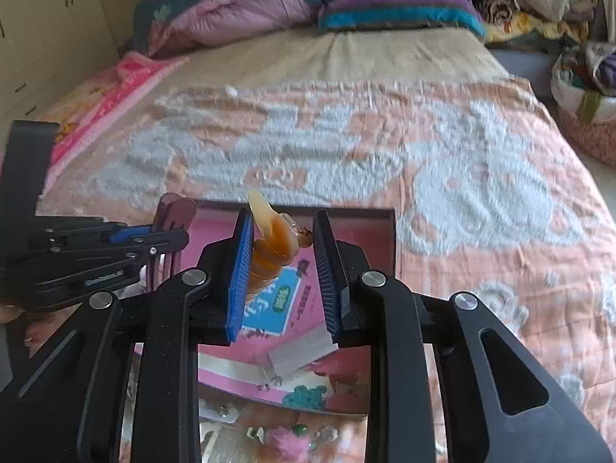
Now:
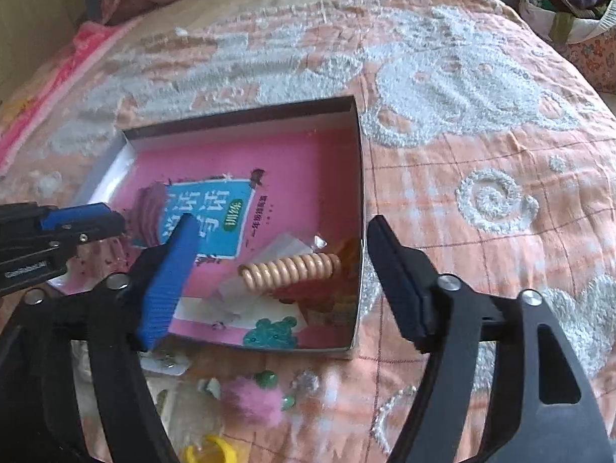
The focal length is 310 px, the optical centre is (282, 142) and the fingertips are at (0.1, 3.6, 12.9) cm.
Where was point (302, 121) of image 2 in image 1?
[346, 222]
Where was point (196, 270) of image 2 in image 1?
[246, 340]
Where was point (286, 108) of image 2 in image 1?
[334, 210]
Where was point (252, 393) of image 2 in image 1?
[290, 440]
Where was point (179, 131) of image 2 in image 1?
[233, 209]
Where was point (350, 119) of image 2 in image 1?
[388, 227]
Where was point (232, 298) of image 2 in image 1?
[277, 366]
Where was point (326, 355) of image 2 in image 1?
[345, 416]
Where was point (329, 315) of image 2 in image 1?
[352, 387]
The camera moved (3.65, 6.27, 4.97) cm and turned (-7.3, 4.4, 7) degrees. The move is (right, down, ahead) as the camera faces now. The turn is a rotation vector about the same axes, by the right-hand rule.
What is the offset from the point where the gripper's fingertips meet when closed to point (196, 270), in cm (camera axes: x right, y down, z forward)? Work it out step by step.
Match in image 1: (246, 340)
Lens distortion: too large to triangulate
Estimated depth ~ 23.2 cm
Right of the camera ~ -7.1 cm
Down from the camera ~ 10.6 cm
From the fingertips = (right, down, depth) - fingertips = (-7.1, 10.6, 23.2) - (0.1, 3.6, 12.9) = (-7.2, 7.0, 10.3) cm
Between the fingers? no
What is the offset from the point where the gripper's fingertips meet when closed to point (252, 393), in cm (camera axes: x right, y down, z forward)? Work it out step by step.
Match in image 1: (290, 440)
Lens distortion: too large to triangulate
Estimated depth ~ 13.3 cm
Right of the camera ~ -1.7 cm
Down from the camera ~ 14.4 cm
From the fingertips = (right, down, depth) - fingertips = (-1.7, 14.4, 13.3) - (0.1, 3.6, 12.9) = (-1.8, 10.8, 0.4) cm
Between the fingers? no
